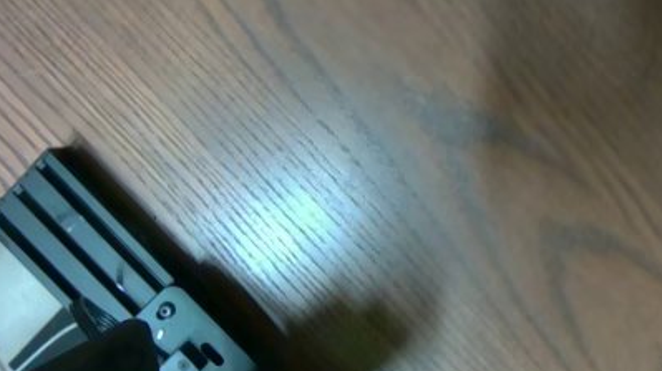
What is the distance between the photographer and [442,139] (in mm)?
305

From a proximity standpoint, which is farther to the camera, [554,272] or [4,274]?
[4,274]

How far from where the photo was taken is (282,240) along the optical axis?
330mm

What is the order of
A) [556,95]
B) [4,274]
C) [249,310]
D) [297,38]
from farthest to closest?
1. [4,274]
2. [249,310]
3. [297,38]
4. [556,95]

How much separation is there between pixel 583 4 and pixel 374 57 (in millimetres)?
122

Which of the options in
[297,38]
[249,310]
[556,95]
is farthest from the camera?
[249,310]

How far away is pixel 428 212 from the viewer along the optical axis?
31.1cm

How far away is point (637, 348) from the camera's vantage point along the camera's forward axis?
296 millimetres

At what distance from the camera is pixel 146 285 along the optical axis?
1.078 ft

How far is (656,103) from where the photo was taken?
0.278 meters

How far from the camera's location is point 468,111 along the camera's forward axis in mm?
300

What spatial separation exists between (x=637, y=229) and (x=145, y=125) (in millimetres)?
296

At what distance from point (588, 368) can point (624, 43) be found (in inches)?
7.50

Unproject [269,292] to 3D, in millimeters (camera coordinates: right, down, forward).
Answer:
(-35, 64, 336)

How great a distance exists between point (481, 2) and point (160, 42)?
189 mm

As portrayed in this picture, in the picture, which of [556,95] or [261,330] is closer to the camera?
[556,95]

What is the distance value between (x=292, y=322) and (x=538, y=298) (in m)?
0.147

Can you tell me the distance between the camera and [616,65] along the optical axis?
280mm

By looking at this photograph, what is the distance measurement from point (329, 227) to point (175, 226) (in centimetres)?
9.4

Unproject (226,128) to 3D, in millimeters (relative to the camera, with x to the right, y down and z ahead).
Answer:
(-60, -34, 330)

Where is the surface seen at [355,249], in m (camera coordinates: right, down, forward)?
(0.016, 0.038, 0.322)

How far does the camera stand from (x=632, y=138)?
0.929ft
